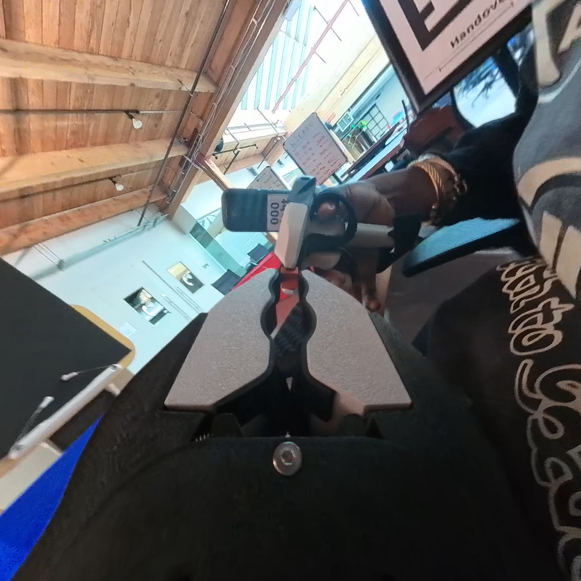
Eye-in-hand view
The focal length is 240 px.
How far is pixel x=240, y=66 from me, looking through this camera?
A. 14.3 m
B. 3.6 m
C. 7.2 m
=> B
How far is pixel x=33, y=340 from me, looking through this camera?
A. 0.6 m
B. 0.2 m
C. 0.1 m
D. 0.3 m
=> A
How far is pixel x=89, y=121 from me, looking through this camera?
A. 3.0 m
B. 1.7 m
=> A
How far is pixel x=118, y=42 from me, looking through this camera?
A. 2.6 m
B. 1.8 m
=> A
How far is pixel x=54, y=63 from me, looking through this camera?
A. 0.4 m
B. 2.1 m
C. 0.7 m
D. 1.2 m
=> B
More than 0.2 m between the camera and pixel x=280, y=233?
A. No
B. Yes
=> A
Work out how far pixel x=118, y=42 is from pixel x=89, y=121.
A. 1.0 m
B. 2.5 m
C. 1.6 m
D. 0.6 m
=> A
